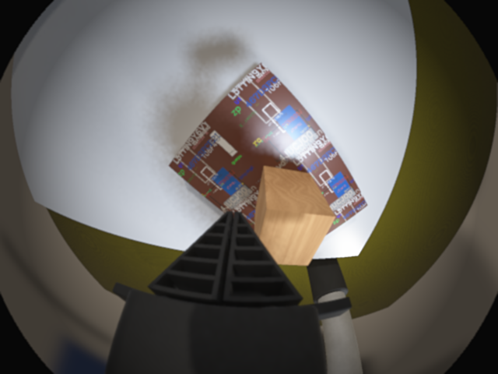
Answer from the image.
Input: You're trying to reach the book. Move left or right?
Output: right
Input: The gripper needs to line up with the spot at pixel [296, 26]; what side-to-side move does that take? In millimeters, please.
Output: right 56 mm
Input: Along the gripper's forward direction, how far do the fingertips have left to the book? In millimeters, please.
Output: 67 mm
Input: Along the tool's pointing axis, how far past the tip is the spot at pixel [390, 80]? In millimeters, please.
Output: 91 mm
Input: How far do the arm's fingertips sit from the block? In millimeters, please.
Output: 36 mm
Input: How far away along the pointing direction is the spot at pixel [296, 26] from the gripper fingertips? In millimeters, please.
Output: 97 mm
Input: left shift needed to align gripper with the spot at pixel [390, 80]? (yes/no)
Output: no
